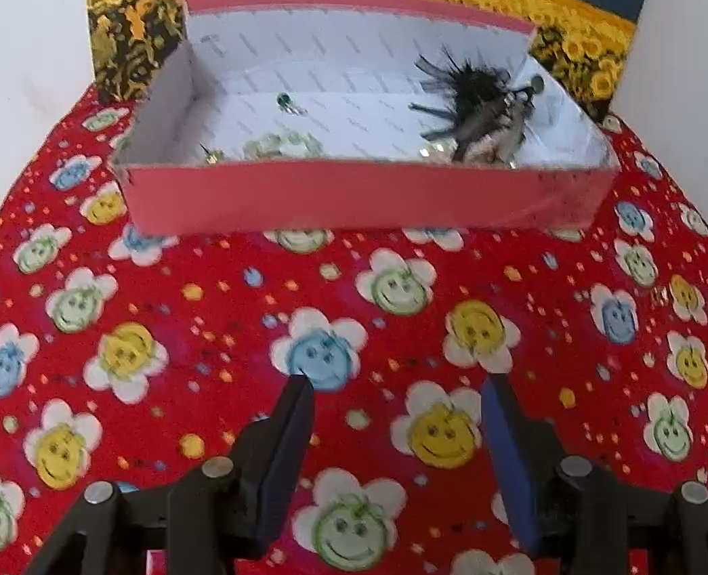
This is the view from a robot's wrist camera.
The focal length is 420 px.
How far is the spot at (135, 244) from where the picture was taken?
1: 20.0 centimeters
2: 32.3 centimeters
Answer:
1
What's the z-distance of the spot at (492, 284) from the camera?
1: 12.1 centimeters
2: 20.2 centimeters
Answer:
2
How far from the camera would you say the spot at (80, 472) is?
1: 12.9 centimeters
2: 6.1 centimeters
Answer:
1
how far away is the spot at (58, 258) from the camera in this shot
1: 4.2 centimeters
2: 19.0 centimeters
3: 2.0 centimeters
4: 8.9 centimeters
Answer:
2
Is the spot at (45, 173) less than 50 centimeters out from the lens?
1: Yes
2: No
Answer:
1
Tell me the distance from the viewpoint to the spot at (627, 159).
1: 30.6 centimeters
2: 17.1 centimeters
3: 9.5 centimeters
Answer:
1
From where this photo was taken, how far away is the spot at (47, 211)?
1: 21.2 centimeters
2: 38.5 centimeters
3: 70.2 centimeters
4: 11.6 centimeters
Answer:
1
